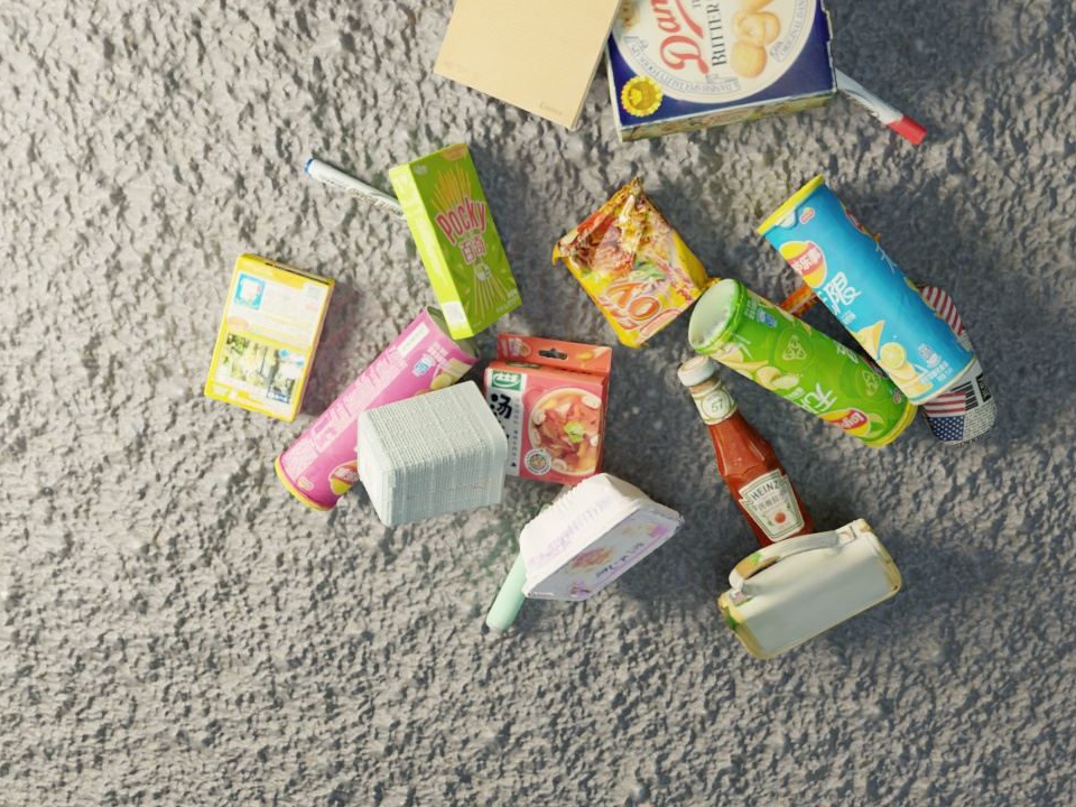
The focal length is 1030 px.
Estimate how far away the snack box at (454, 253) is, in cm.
90.8
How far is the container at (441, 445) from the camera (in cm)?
91.3
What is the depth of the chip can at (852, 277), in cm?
90.3
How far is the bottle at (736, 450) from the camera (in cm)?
98.1
